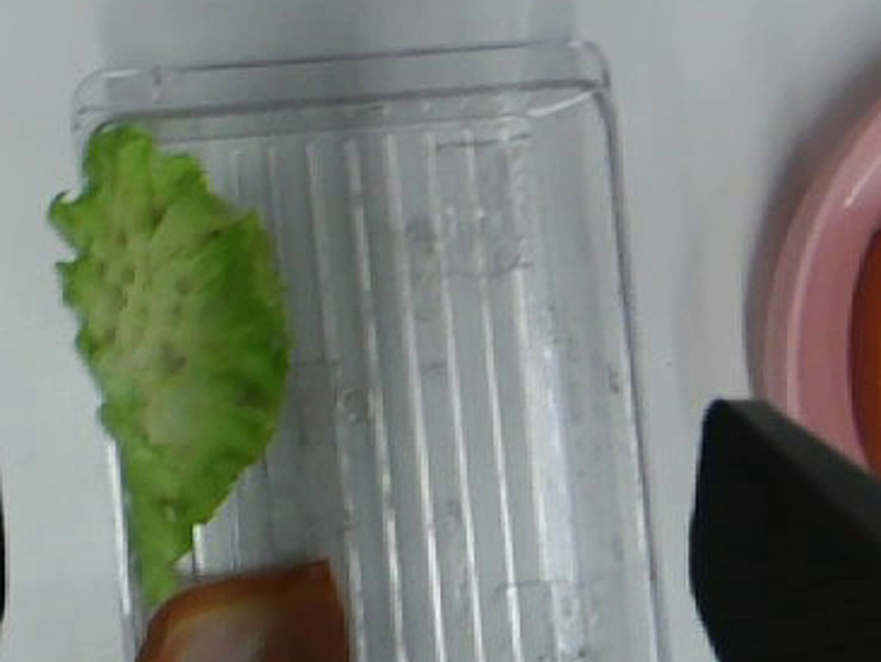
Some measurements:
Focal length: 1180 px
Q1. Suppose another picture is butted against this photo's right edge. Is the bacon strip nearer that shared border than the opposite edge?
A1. no

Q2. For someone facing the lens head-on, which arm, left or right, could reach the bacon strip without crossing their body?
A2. right

